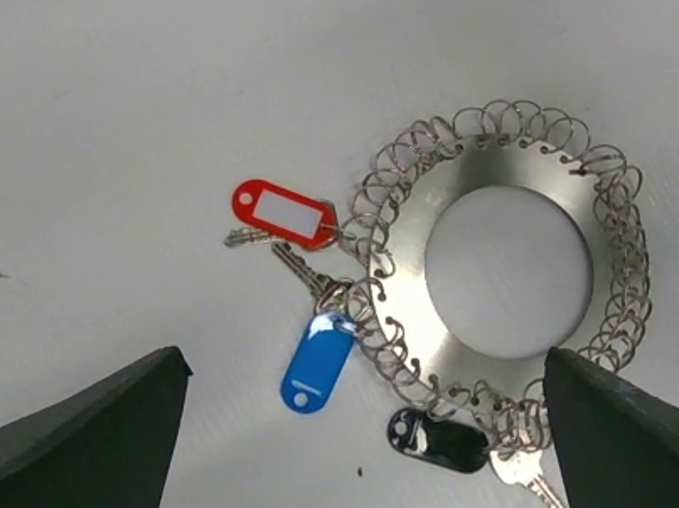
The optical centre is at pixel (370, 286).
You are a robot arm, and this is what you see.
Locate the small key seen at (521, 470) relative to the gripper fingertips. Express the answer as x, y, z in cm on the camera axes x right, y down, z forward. [7.2, 6.8, 15.7]
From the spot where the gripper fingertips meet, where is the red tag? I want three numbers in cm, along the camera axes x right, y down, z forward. [-3.0, -4.9, 15.6]
